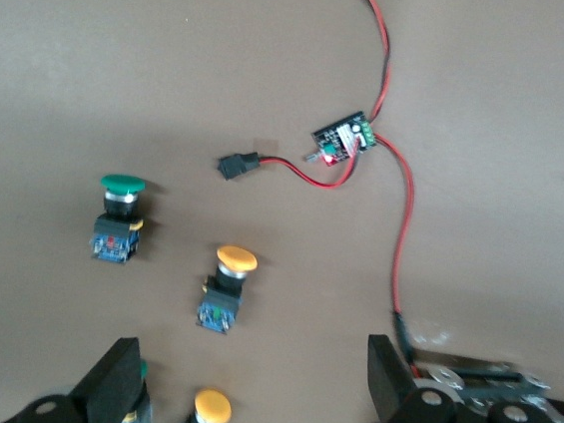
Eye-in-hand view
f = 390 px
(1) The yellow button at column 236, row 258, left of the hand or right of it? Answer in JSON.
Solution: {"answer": "left"}
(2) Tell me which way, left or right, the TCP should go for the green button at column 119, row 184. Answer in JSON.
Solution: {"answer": "left"}
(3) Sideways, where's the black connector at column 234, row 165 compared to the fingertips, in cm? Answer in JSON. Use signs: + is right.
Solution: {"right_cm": -3.3}
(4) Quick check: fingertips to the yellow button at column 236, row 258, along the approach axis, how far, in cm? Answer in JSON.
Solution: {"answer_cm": 19.3}
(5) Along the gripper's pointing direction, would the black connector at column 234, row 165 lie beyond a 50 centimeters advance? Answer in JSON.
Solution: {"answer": false}
